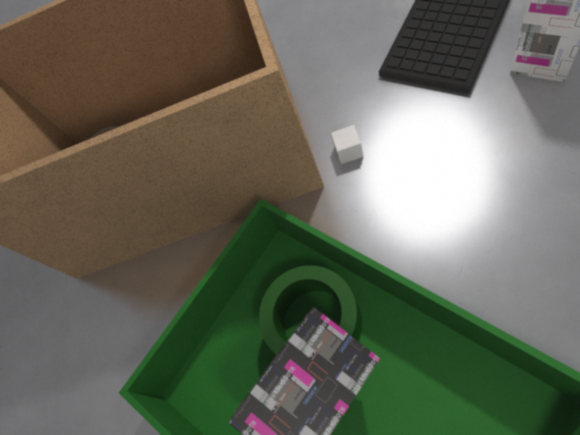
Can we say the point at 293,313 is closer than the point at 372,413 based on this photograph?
No

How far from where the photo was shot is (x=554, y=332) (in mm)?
449

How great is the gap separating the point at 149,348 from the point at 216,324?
0.308ft

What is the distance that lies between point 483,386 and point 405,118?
348 millimetres

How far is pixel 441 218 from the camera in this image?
531mm

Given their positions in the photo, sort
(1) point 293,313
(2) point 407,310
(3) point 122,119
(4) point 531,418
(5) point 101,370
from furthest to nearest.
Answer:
(3) point 122,119
(5) point 101,370
(1) point 293,313
(2) point 407,310
(4) point 531,418

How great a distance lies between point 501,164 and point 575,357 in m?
0.229

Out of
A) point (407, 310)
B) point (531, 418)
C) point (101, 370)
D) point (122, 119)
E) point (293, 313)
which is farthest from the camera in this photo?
point (122, 119)

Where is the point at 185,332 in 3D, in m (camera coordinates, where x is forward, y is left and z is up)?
(0.505, 0.119, -0.132)

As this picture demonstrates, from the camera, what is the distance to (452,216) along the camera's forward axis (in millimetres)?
529

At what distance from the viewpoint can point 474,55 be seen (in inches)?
23.60

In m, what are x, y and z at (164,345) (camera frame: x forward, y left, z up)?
(0.482, 0.137, -0.140)

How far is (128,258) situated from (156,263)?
47mm

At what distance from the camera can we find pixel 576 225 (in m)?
0.488

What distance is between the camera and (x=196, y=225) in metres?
0.594

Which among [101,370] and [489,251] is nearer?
[489,251]

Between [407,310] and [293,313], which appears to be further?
[293,313]

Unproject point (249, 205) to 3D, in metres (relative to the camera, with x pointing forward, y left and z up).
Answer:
(0.585, 0.054, 0.016)

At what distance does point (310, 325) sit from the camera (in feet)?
1.278

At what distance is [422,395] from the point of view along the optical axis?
1.487 ft

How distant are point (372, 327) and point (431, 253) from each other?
0.367 feet

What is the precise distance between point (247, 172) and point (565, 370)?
368 millimetres

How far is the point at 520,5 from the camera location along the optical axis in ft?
2.089
